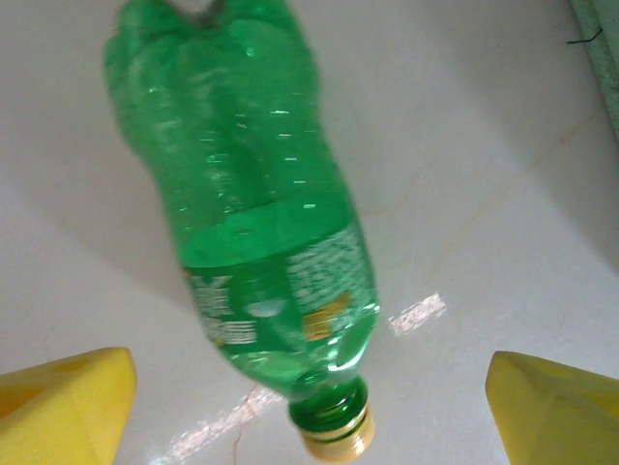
Query: Who's farther from the camera here, pixel [396, 314] or pixel [324, 107]? Return JSON.
Result: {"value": "pixel [396, 314]"}
Query: Who's farther from the camera here, pixel [81, 180] or pixel [113, 397]? Return JSON.
Result: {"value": "pixel [81, 180]"}
Query: Who's farther from the camera here, pixel [56, 87] or pixel [433, 273]? Return JSON.
Result: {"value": "pixel [433, 273]"}
Query: Estimate depth: pixel [17, 223]. I need it in m. Return JSON.
Result: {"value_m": 0.153}
Query: How long would a straight line from pixel [56, 87] to pixel [433, 273] be (m)? Return JSON.
Result: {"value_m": 0.170}
